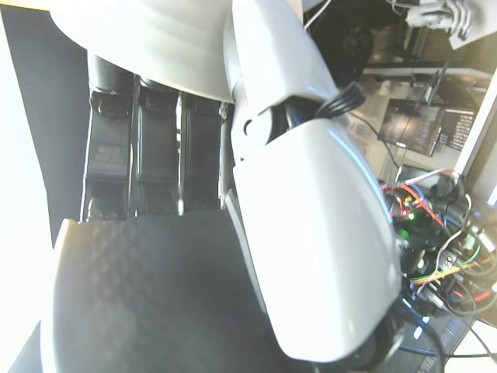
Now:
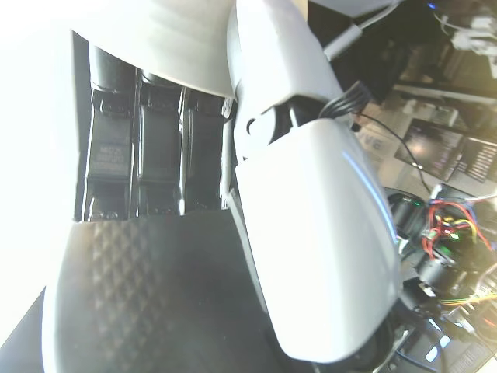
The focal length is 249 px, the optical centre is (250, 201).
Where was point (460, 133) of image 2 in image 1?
[437, 106]
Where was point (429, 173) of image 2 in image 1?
[413, 150]
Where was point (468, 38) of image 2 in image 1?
[420, 14]
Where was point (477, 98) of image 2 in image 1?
[445, 70]
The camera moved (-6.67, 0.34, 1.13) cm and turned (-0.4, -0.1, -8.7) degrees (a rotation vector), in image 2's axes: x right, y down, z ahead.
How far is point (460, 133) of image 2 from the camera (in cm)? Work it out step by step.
In image 1: (437, 106)
Lens distortion: too large to triangulate
Estimated depth ~ 161.8 cm
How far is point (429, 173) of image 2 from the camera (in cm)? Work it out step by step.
In image 1: (413, 150)
Lens distortion: too large to triangulate
Estimated depth ~ 186.9 cm
